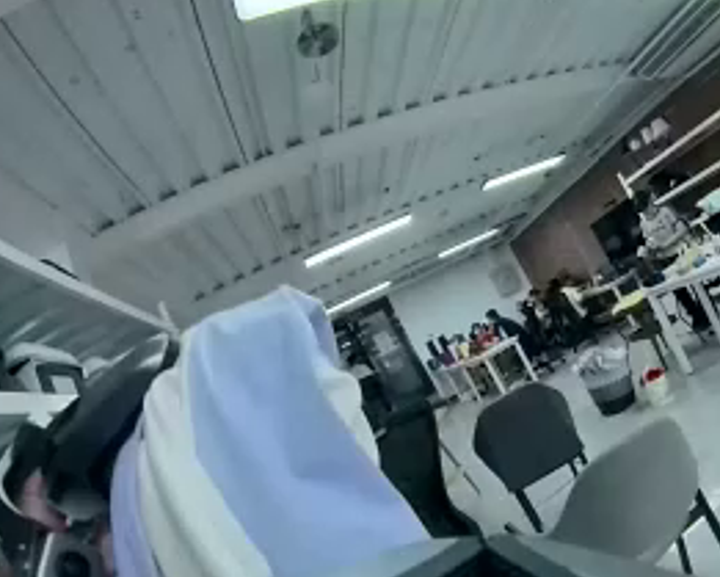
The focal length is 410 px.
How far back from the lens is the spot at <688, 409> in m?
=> Around 1.98 meters.
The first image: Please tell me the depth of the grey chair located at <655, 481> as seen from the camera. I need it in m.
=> Around 0.65 meters.
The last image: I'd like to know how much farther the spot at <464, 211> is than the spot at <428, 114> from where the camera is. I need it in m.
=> Around 2.07 meters.
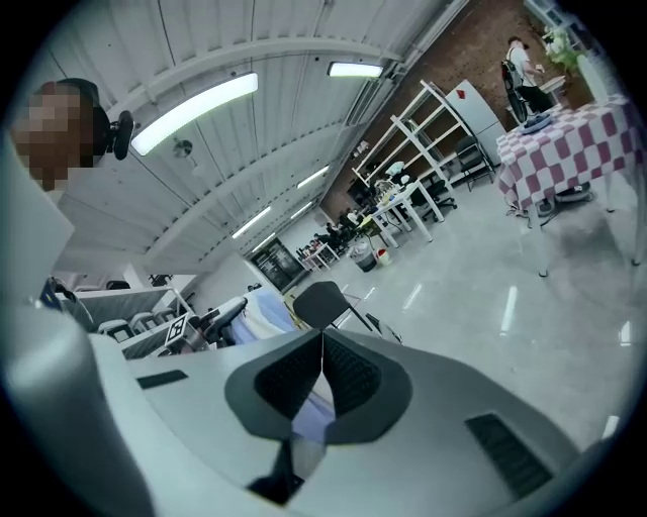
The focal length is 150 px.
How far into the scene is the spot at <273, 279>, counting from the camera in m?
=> Around 4.55 meters.
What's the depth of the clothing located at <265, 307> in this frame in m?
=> Around 0.30 meters.
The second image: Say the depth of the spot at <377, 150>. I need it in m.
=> Around 3.57 meters.
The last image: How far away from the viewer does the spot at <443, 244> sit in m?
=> Around 1.64 meters.
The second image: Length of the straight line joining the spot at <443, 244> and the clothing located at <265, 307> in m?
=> Around 2.11 meters.
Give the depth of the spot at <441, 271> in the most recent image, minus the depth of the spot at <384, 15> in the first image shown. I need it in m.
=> -0.92 meters.
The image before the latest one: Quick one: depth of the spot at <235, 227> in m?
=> Around 3.94 meters.
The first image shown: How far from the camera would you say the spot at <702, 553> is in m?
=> Around 0.97 meters.
